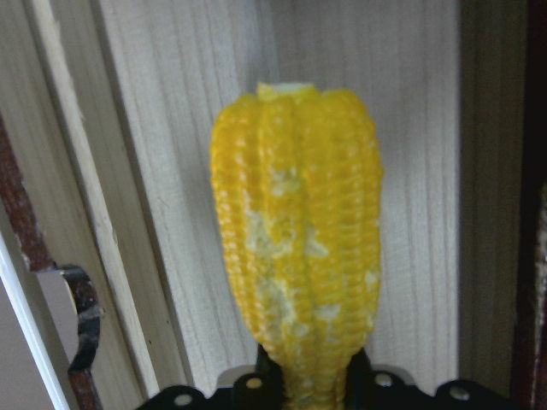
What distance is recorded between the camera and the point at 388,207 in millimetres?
197

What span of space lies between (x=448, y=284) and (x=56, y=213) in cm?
18.5

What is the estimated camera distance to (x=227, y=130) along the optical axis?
0.11 metres

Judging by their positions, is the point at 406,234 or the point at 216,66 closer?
the point at 216,66

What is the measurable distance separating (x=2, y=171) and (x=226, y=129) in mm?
74

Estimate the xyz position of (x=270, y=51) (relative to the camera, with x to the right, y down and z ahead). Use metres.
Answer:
(-0.004, -0.068, 0.176)

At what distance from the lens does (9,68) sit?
125mm

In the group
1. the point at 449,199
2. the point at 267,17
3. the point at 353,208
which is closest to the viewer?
the point at 353,208

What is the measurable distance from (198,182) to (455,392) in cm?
13.5

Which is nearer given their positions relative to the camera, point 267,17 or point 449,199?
point 267,17

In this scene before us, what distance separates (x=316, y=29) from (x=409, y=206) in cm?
9.3

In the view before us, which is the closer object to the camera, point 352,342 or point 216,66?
point 352,342

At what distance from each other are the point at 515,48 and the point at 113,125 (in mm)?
166

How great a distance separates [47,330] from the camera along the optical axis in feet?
0.59

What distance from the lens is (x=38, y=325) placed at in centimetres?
17.9

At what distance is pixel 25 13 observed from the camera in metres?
0.14

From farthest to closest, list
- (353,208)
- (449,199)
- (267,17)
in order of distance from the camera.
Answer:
(449,199) → (267,17) → (353,208)

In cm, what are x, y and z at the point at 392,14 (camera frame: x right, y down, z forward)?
(4.8, -8.2, 17.0)

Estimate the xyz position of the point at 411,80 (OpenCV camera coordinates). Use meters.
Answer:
(0.058, -0.055, 0.178)

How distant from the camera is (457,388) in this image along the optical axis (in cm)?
10.9

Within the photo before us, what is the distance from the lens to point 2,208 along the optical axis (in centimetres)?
13.7

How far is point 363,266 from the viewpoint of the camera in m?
0.12

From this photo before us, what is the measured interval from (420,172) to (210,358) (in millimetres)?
150
